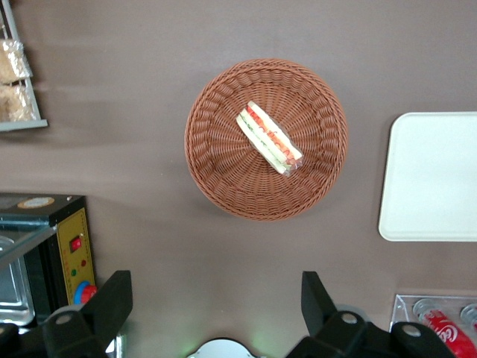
> Would you say the end effector should go up or down, in its camera view, to point directly at the sandwich at pixel (269, 139)? Answer in a sentence.
It's up.
> Relative to my fingertips, how far to the side is the sandwich at pixel (269, 139)? Tell me briefly.
About 6.2 centimeters right, I think.
> Along the approach axis, how far is the sandwich at pixel (269, 139) ahead of the jaws? Answer in a sentence.
The sandwich at pixel (269, 139) is 32.9 centimeters ahead.
> Follow the gripper's pointing line: does it get within 4 centimeters of the basket at pixel (223, 171)?
Yep
> How far does the TCP still need to travel forward to reach the level of the basket at pixel (223, 171)? Tell me briefly.
Approx. 42.5 centimeters.
